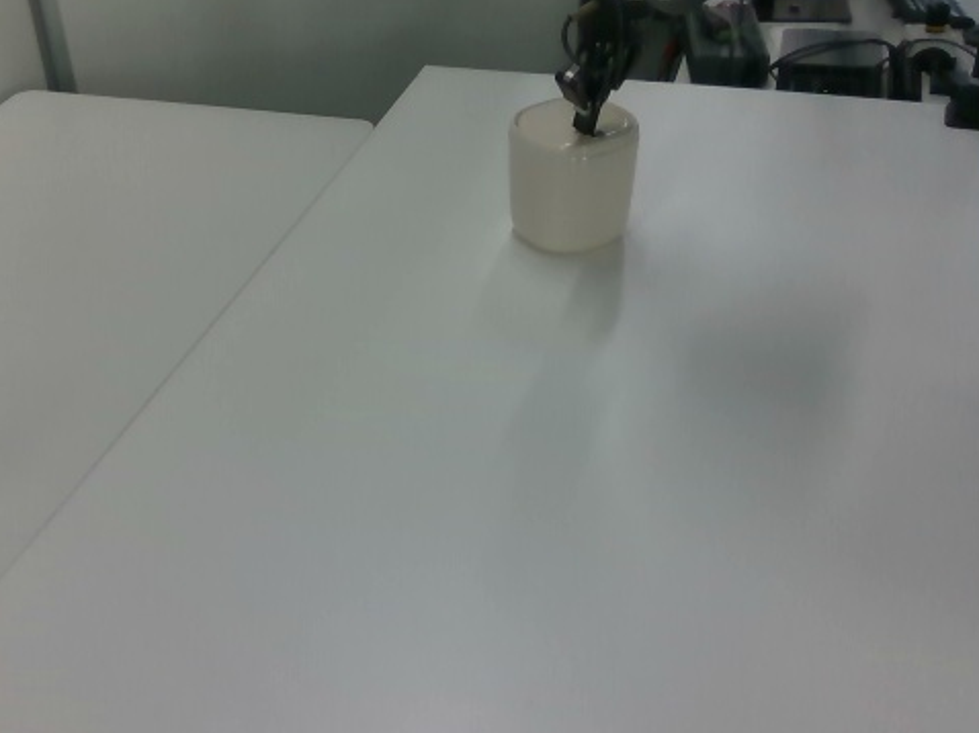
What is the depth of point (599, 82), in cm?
130.8
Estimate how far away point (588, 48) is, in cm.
126.8
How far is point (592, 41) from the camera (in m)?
1.260
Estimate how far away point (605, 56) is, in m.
1.284
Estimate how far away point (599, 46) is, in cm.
126.4
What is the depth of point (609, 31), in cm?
124.4
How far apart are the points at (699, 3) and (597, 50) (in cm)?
20.1
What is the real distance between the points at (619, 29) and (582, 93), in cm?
7.8
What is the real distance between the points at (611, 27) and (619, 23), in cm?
0.9
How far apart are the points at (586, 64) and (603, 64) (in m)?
0.024
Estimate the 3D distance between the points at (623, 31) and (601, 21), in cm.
2.5
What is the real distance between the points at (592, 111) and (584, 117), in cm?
1.1
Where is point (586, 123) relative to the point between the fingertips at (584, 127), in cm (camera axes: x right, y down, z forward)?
-0.1, -0.1, -1.7
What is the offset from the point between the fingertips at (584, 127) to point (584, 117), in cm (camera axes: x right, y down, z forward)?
-0.5, -0.5, -2.7
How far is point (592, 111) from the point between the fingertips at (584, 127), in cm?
3.3
